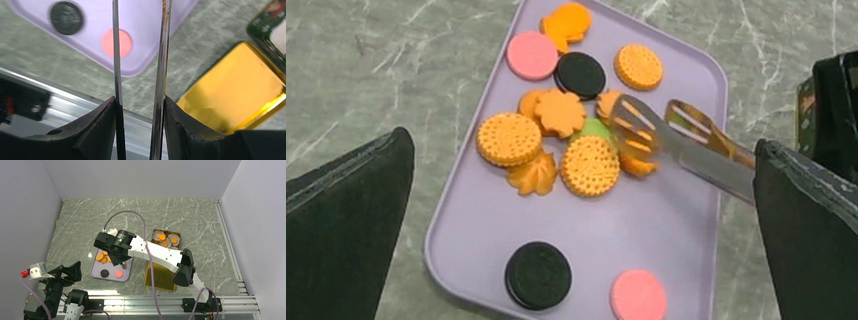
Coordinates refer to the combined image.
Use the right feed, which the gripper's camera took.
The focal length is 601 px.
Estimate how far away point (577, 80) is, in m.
0.517
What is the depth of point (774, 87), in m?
0.650
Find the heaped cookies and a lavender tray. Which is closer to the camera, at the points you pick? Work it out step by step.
Heaped cookies: at (562, 111), depth ≈ 47.9 cm
Lavender tray: at (468, 227), depth ≈ 42.0 cm
Depths: 42.0 < 47.9
Answer: lavender tray
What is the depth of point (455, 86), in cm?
47.9
